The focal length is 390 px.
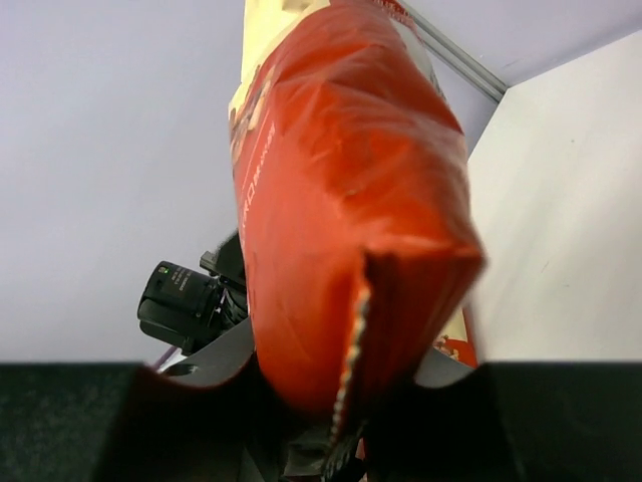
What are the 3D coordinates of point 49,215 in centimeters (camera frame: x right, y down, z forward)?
(-49.2, -5.3, 69.5)

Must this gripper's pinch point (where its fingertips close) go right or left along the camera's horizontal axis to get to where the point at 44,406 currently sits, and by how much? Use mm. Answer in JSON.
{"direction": "left", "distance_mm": 21}

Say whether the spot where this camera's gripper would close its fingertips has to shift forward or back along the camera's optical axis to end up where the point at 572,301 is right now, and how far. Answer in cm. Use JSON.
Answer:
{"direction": "forward", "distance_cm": 27.6}

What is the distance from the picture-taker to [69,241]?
27.74 inches

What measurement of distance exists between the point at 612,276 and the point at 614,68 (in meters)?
0.361

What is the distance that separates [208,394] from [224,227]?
29.05 inches

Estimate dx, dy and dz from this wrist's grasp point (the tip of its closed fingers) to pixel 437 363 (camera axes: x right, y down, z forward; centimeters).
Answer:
(2.4, 0.4, -7.1)

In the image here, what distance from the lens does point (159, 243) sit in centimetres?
73.5

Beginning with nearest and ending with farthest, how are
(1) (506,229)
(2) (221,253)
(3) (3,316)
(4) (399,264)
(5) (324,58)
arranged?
(4) (399,264) < (5) (324,58) < (2) (221,253) < (1) (506,229) < (3) (3,316)

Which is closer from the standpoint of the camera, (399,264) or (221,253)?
(399,264)

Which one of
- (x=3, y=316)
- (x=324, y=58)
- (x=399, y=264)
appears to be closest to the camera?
(x=399, y=264)

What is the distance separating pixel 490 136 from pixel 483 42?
0.591 ft

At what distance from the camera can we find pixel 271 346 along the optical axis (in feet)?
0.240

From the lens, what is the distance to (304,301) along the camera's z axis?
0.061 metres

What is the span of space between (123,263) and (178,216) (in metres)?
0.132

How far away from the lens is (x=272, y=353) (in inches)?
2.88

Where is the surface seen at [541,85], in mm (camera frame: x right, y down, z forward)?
(401, -295, 721)

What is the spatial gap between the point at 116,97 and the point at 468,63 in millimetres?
702

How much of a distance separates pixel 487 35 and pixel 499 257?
45.5cm

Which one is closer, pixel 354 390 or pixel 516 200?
pixel 354 390

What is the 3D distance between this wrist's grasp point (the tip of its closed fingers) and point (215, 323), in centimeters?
22.0

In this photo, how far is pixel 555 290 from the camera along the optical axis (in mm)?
453

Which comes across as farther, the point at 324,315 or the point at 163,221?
the point at 163,221

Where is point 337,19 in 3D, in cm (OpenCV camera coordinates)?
(0.3, -5.4, 9.4)

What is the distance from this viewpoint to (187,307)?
1.085 ft

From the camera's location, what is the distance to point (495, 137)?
771 millimetres

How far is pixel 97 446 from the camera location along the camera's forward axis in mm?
30
